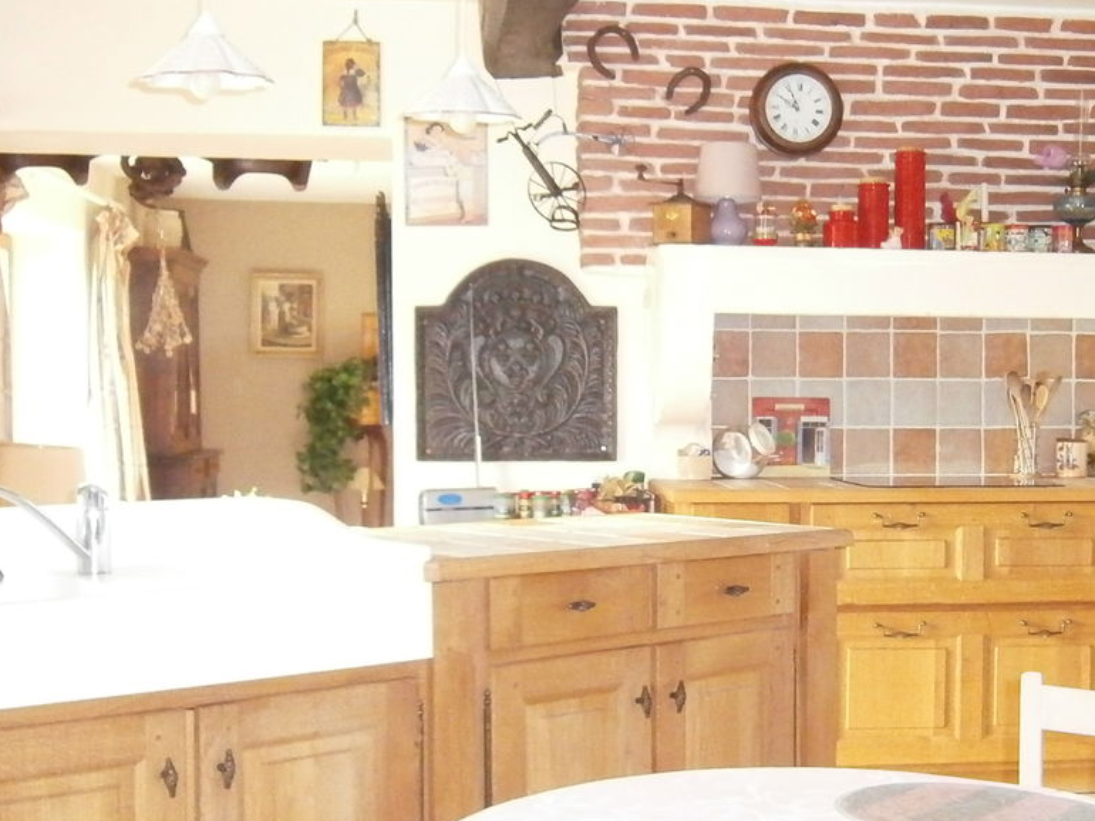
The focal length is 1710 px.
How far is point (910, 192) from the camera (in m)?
5.189
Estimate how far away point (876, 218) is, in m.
5.176
